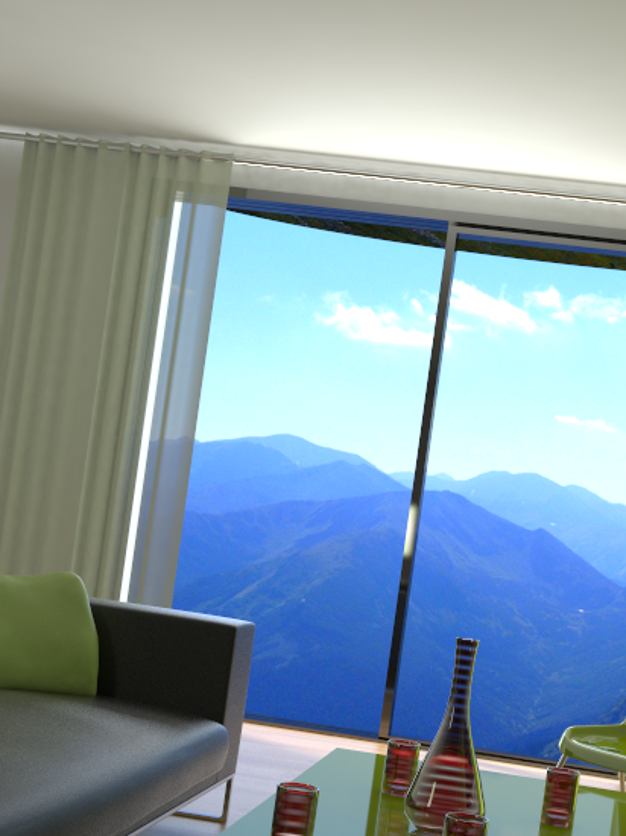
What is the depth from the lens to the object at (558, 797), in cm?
301.6
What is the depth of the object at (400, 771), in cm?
311.1
